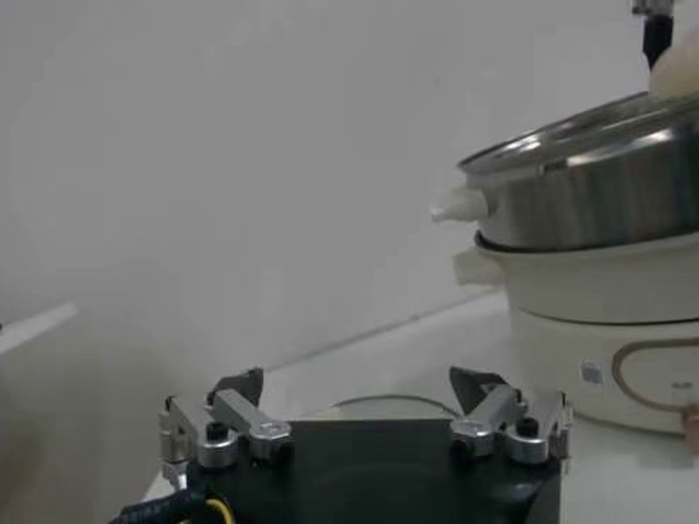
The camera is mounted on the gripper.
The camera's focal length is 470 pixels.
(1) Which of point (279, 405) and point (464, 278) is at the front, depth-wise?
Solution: Point (464, 278).
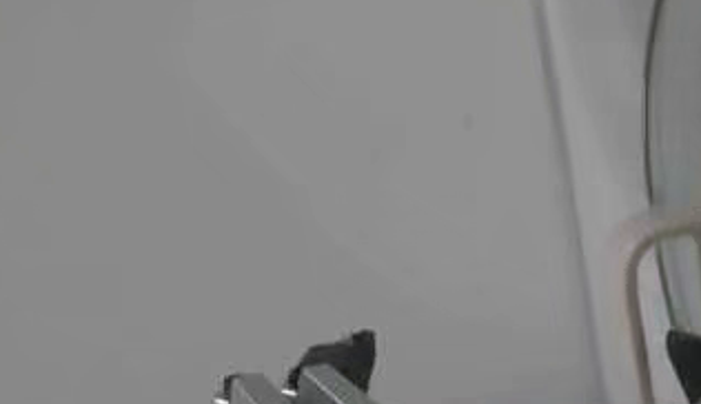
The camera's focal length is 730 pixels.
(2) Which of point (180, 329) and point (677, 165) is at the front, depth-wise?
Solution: Point (677, 165).
